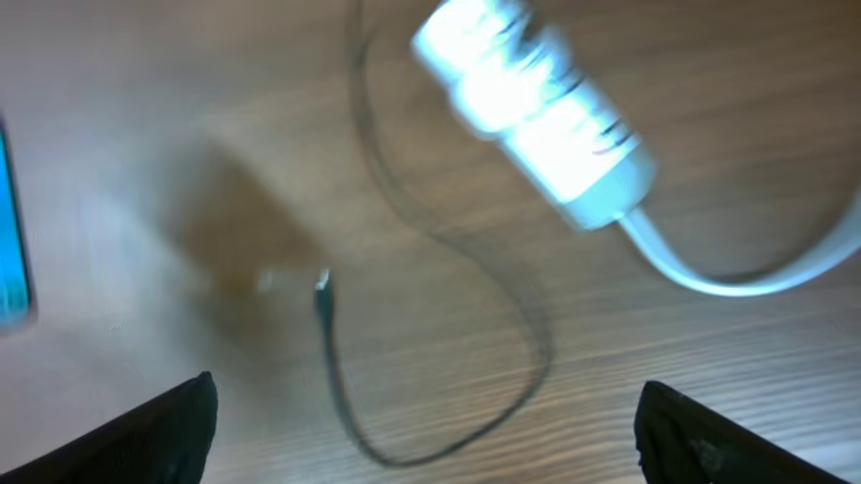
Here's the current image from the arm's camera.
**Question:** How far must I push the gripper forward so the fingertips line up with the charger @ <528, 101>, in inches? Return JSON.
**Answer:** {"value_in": 9}

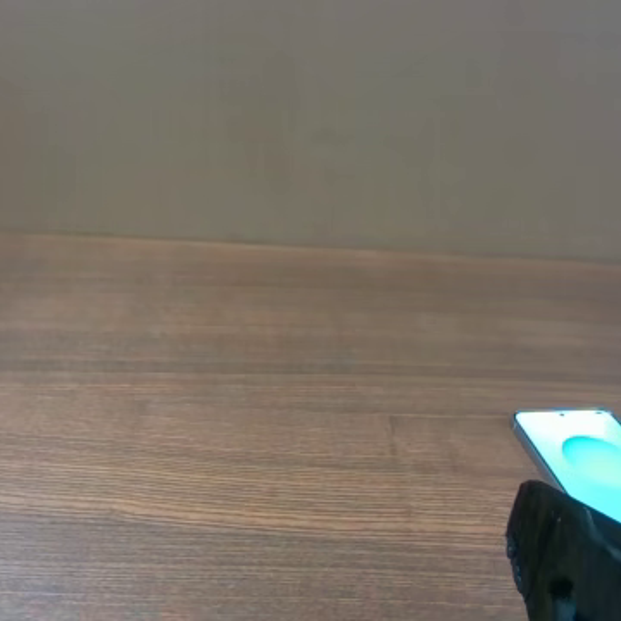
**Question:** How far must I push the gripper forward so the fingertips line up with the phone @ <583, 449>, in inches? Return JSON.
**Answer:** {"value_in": 8}

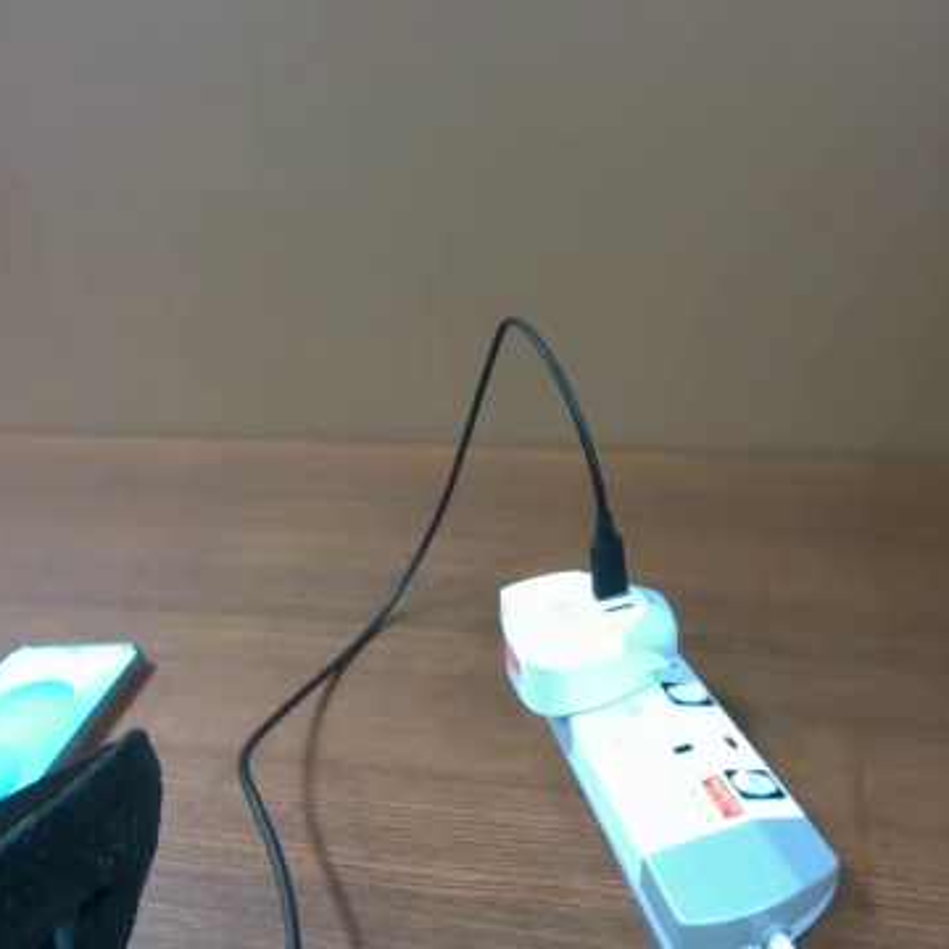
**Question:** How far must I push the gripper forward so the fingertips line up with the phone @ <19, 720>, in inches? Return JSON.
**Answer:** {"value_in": 9}

